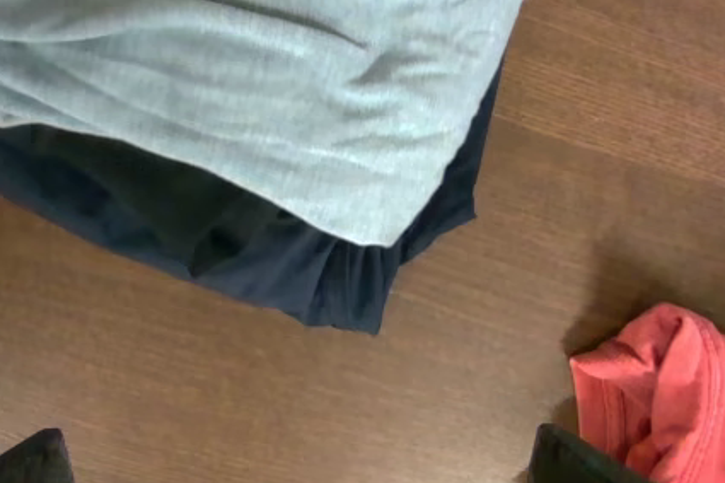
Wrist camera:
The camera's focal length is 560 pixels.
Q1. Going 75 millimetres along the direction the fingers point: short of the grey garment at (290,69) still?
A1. Yes.

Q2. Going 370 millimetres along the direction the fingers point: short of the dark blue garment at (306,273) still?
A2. No.

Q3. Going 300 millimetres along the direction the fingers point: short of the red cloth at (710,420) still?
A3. No.

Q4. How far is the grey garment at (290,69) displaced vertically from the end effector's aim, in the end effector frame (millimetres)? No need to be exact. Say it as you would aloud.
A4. Up by forty-nine millimetres.

